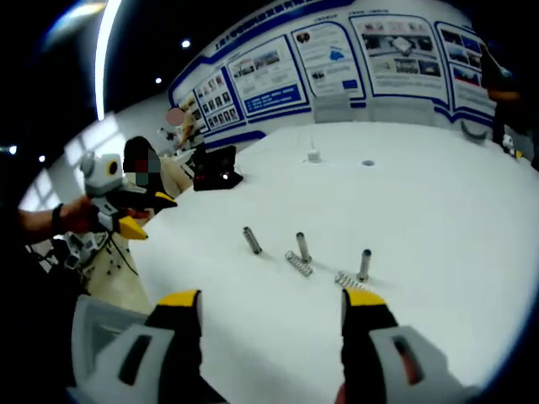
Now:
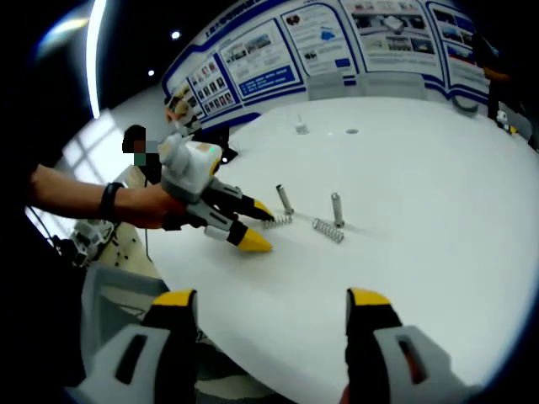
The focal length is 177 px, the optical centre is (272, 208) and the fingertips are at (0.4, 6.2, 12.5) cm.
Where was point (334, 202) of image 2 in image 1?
[364, 258]
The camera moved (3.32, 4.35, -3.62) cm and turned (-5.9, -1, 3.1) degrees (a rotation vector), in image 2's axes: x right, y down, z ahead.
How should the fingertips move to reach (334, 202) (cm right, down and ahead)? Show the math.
Match in image 1: (364, 258)
Lens distortion: too large to triangulate
Depth ≈ 22.1 cm
Right of the camera ≈ 8.1 cm
Down from the camera ≈ -0.8 cm
From the fingertips = (right, down, depth) - fingertips = (8.1, -0.8, 22.1) - (0.4, 6.2, 12.5) = (7.7, -7.0, 9.6) cm
Would the fingertips close on that exact spot? no
